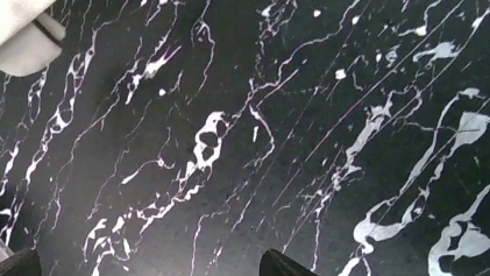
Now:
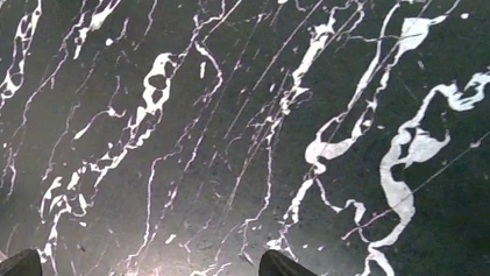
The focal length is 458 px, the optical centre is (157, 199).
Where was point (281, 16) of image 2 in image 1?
[337, 92]
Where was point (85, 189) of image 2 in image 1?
[130, 234]
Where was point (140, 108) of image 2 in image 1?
[190, 163]
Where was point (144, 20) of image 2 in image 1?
[199, 76]
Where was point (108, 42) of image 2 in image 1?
[161, 92]
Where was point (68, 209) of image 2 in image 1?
[111, 251]
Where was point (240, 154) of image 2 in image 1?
[288, 222]
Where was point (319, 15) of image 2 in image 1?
[376, 97]
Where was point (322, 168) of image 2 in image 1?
[370, 248]
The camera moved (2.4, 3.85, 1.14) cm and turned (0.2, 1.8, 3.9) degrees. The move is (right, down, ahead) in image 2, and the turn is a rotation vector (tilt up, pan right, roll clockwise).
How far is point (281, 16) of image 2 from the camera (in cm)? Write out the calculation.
Same point in image 1: (337, 92)
Lens distortion: small
Corrected for the turn = (337, 92) rotated by (-0.2, -1.8, -3.9) degrees = (313, 84)
Shift in y = 84 - 16 = 68 px
Pixels from centre = 84 - 199 = -115 px
Depth = (focal length * move down - pixels from centre * move ahead) / shift = (458 * 3.85 - (-115) * 1.14) / 68 = (1763.3 - (-131.1)) / 68 = 1894.4 / 68 = 27.9 cm
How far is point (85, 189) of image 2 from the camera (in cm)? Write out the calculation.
Same point in image 1: (130, 234)
Lens distortion: small
Corrected for the turn = (130, 234) rotated by (-0.2, -1.8, -3.9) degrees = (118, 238)
Shift in y = 238 - 189 = 49 px
Pixels from centre = 238 - 199 = 39 px
Depth = (focal length * move down - pixels from centre * move ahead) / shift = (458 * 3.85 - 39 * 1.14) / 49 = (1763.3 - 44.46) / 49 = 1718.84 / 49 = 35.1 cm
